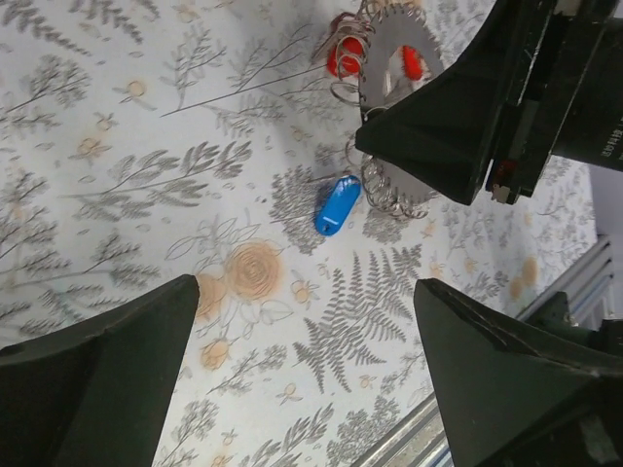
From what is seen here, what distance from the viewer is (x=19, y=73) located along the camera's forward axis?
0.585 ft

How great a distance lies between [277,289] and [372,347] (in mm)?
107

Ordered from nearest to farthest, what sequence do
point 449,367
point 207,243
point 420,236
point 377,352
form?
point 449,367 → point 207,243 → point 377,352 → point 420,236

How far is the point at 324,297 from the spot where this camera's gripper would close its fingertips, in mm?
140

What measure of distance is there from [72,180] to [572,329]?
1.693 ft

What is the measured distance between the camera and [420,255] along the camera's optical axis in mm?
352

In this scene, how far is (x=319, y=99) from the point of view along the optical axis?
28.3cm

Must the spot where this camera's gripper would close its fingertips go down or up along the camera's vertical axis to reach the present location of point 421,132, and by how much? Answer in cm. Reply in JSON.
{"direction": "up", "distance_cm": 7.3}

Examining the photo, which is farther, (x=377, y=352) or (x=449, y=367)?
(x=377, y=352)

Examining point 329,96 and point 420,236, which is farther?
point 420,236

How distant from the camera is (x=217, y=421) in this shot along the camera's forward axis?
0.777 ft

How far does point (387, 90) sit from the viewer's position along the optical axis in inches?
9.73

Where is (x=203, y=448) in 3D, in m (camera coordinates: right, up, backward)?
(-0.068, -0.130, -0.232)

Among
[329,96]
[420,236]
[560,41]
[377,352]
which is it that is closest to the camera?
[560,41]

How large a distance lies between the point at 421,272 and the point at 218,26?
0.259 meters

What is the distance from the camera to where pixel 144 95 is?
21.1cm

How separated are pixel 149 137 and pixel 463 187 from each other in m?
0.172

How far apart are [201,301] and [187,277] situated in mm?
91

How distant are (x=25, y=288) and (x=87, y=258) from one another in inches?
1.15

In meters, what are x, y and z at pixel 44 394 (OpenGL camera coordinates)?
(-0.047, -0.027, -0.066)

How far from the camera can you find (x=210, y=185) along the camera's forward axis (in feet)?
0.767

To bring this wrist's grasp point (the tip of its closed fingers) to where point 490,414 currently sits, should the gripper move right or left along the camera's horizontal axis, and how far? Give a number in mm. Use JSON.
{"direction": "right", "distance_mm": 46}

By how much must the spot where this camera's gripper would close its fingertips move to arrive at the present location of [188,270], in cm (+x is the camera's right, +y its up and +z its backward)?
(-7.1, -0.1, -7.7)

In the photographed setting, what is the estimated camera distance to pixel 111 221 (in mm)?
202

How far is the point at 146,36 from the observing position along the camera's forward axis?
211 mm

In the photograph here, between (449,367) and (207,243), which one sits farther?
(207,243)

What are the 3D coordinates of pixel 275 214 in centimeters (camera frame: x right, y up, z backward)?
(-2.6, 1.7, -26.1)
